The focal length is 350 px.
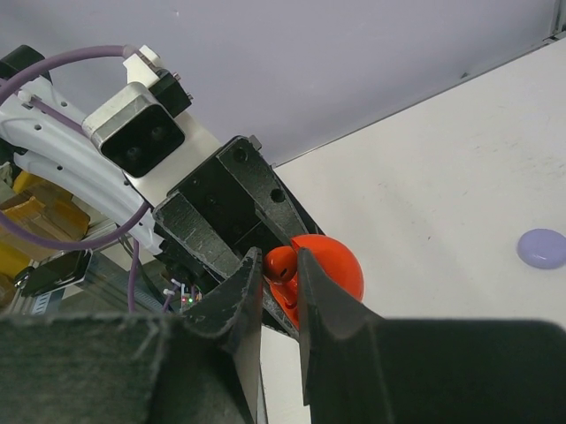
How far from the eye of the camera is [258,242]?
0.223 m

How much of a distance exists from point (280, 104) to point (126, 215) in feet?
1.358

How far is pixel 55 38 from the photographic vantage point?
0.558m

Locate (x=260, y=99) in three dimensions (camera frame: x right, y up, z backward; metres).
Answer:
(-0.048, 0.232, -0.694)

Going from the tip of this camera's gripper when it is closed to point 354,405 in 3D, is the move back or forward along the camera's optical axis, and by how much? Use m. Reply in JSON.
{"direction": "back", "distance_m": 0.105}

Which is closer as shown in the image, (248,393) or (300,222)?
(248,393)

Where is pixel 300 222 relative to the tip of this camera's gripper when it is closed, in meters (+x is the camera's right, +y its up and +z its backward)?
(0.010, 0.013, -0.043)

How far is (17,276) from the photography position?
0.800 meters

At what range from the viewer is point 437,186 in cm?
52.1

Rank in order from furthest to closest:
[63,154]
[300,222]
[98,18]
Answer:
[98,18]
[63,154]
[300,222]

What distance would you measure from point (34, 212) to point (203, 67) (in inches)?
19.35

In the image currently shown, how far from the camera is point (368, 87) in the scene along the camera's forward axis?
2.354ft

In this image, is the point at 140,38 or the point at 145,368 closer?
the point at 145,368

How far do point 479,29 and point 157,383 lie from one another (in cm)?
84.1

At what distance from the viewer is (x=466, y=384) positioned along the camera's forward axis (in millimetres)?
30

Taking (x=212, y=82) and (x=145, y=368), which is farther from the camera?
(x=212, y=82)

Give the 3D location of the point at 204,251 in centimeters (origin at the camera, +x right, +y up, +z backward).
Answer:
(-4.5, -2.1, -19.4)

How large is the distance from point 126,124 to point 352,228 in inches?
16.08

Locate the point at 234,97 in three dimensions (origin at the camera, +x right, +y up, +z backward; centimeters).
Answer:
(-9.8, 23.2, -68.1)

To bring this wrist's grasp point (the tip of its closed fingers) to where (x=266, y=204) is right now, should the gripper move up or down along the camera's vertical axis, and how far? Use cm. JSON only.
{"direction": "up", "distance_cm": 2.3}

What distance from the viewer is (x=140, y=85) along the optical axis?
0.187 meters

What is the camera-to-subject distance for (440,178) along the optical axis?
0.527 metres

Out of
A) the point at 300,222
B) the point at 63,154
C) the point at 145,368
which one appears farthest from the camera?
the point at 63,154

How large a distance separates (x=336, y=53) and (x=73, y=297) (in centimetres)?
73.7

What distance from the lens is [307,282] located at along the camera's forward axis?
0.103 metres

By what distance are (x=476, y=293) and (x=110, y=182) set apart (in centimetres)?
43.3

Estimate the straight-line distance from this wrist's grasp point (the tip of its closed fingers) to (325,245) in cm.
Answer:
2.0
